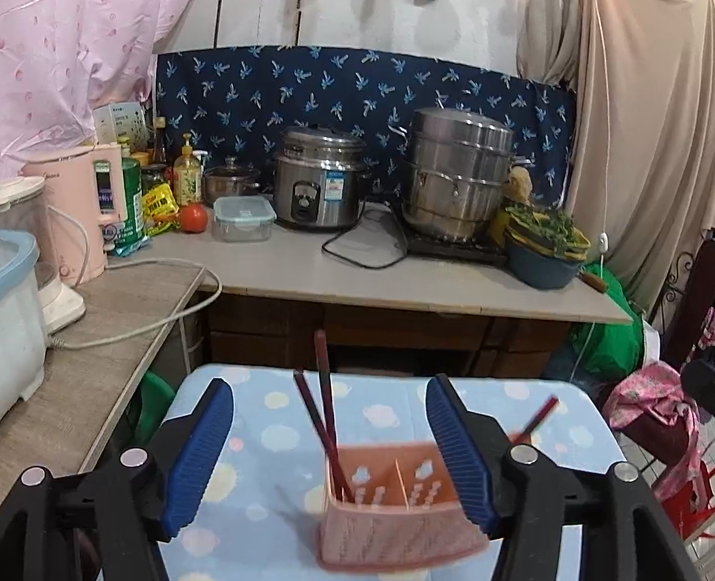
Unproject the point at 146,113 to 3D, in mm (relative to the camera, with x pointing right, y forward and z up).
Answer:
(-713, 1028, 609)

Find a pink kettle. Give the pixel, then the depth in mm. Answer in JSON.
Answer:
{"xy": [82, 211], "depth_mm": 520}

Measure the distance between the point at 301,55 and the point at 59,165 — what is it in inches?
32.14

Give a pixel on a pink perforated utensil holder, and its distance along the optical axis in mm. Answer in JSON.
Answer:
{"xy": [402, 515], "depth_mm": 233}

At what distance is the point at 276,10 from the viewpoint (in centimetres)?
98.8

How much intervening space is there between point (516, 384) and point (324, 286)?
16.10 inches

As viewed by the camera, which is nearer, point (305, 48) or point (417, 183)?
point (417, 183)

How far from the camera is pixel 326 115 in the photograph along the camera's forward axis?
1.093 m

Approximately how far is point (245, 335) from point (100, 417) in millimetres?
558

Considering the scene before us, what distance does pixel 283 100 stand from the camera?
106.1cm

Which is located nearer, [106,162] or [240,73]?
[106,162]

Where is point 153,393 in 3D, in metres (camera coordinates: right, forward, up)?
(-0.418, 0.673, -0.217)

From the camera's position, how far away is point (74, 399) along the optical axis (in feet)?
1.124

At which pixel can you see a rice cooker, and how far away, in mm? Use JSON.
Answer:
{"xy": [319, 180], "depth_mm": 907}

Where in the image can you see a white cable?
(143, 330)

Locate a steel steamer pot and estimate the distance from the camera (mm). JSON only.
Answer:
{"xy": [460, 180], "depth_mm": 829}

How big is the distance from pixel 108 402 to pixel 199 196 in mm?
793

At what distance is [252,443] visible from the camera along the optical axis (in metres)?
0.430

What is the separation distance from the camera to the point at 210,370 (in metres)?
0.540

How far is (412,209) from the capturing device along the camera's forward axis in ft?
3.120

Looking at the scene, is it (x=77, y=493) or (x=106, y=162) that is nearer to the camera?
(x=77, y=493)

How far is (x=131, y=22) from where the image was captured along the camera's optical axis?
0.685 meters
